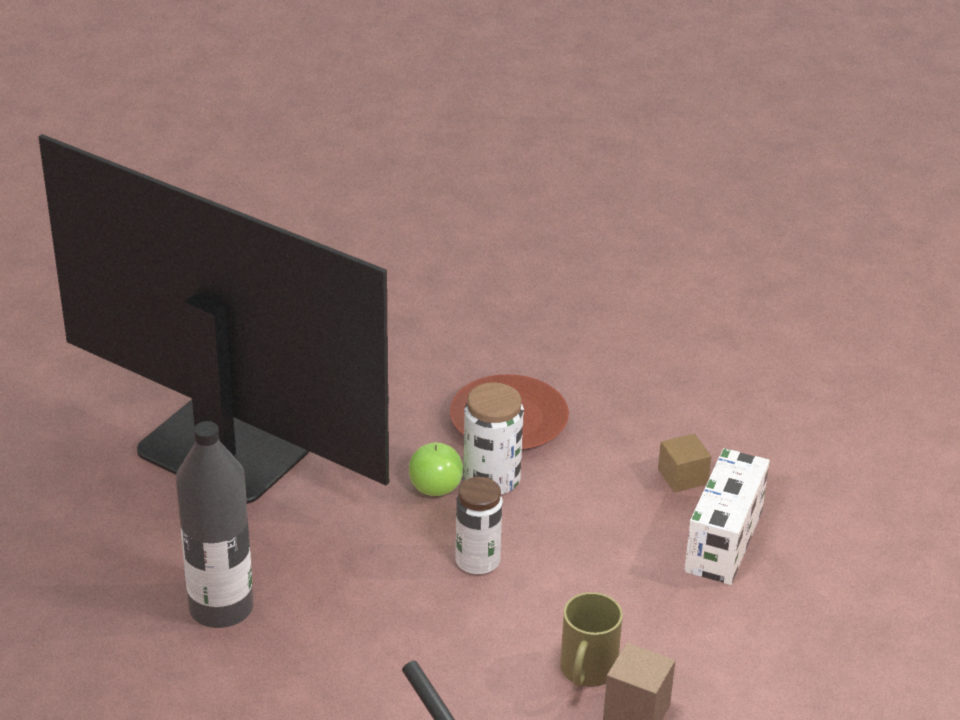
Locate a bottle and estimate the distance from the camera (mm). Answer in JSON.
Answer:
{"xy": [214, 532], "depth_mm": 2495}

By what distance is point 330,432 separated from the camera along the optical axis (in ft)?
8.935

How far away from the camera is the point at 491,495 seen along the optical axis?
8.603 ft

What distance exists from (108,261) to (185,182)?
27.19 inches

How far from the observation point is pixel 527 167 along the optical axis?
11.585 ft

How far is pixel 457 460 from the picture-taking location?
2.792 meters

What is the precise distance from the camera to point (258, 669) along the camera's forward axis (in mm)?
2543

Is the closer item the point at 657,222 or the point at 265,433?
the point at 265,433

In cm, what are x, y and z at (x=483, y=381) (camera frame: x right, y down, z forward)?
(0.5, 3.3, 301.2)

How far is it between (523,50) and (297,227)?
76.1 cm

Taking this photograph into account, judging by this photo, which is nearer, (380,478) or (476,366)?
(380,478)

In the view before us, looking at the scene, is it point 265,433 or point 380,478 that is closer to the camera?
point 380,478

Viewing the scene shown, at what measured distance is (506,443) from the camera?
9.054ft

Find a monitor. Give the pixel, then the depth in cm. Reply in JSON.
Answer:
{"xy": [222, 319], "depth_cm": 270.9}

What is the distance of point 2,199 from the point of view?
3.412 meters

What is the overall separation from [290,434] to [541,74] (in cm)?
128.5

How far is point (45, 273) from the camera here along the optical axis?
3.238 m

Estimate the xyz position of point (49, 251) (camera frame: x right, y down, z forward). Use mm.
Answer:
(-730, -184, 3289)

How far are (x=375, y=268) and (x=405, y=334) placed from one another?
2.072ft
